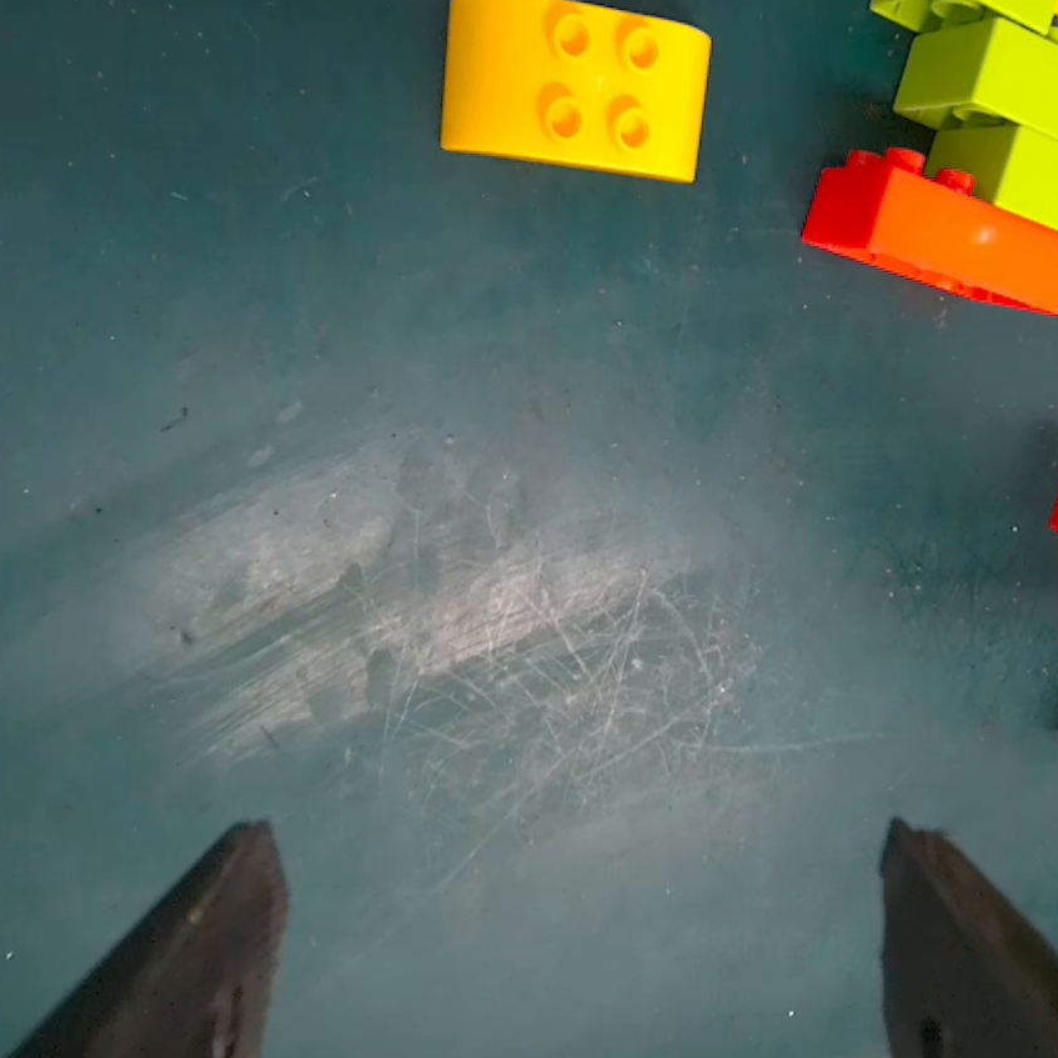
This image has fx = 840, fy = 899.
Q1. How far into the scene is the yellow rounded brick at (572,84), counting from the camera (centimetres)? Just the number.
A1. 18.4

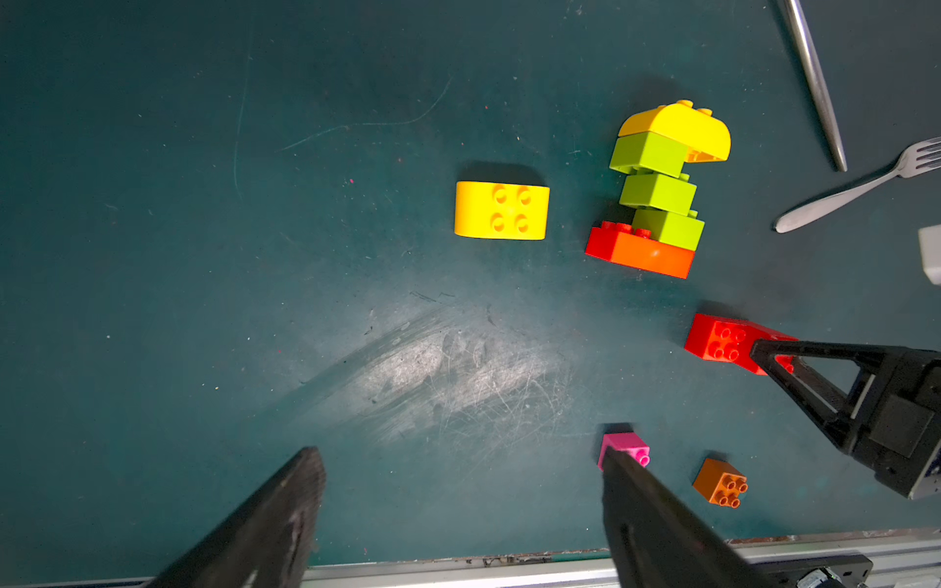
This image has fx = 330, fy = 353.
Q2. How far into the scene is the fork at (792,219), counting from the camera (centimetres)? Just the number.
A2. 27.8

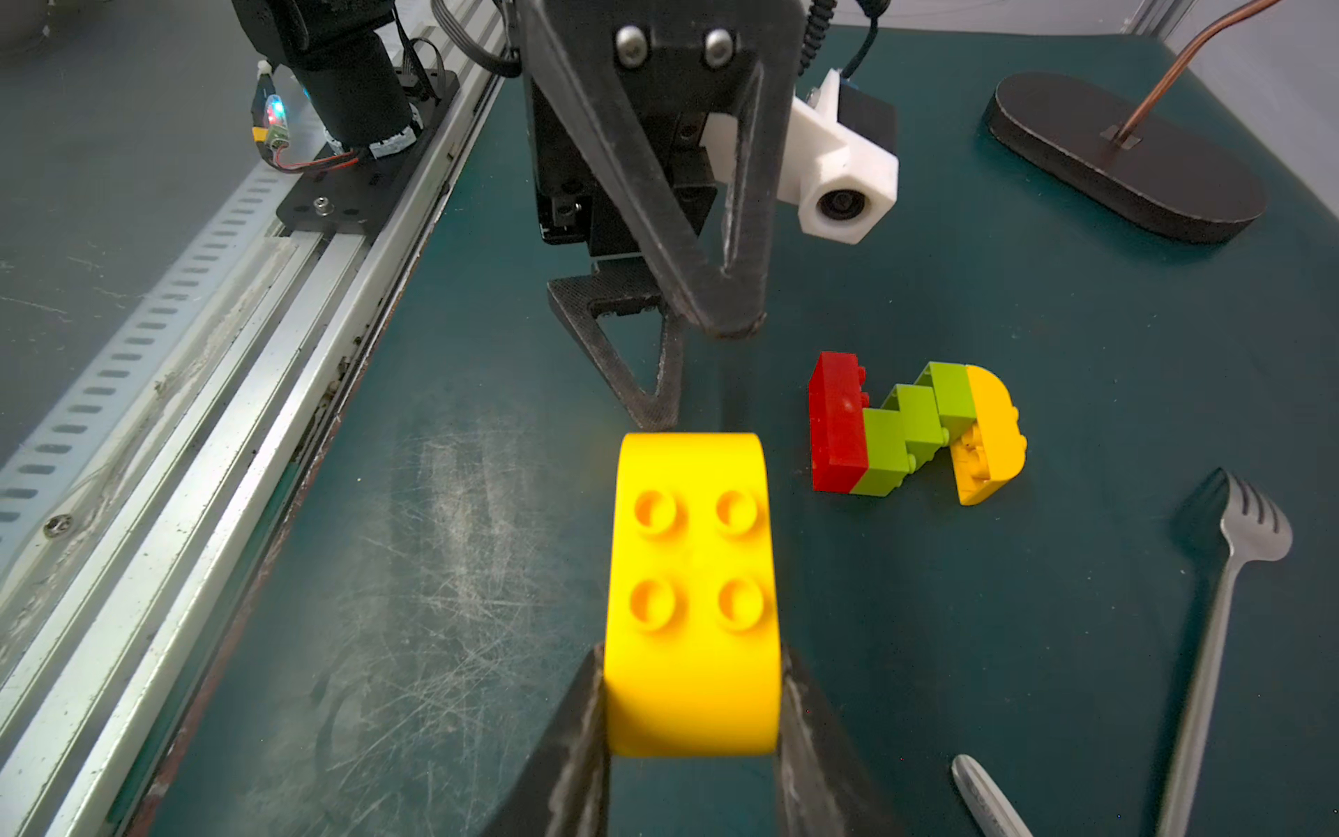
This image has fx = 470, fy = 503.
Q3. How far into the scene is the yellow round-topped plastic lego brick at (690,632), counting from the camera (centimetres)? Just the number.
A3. 8.5

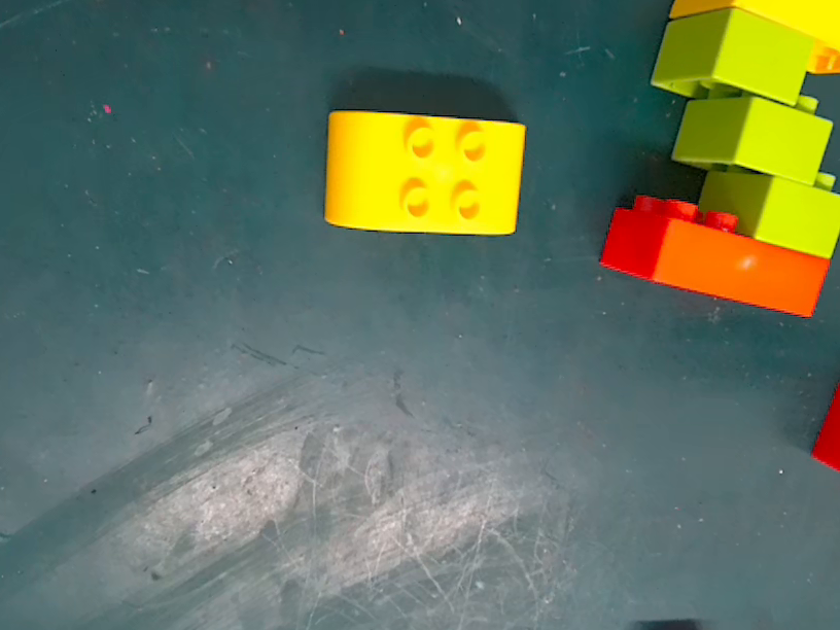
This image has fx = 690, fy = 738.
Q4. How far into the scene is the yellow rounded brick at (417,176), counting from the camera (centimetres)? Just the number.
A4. 20.4

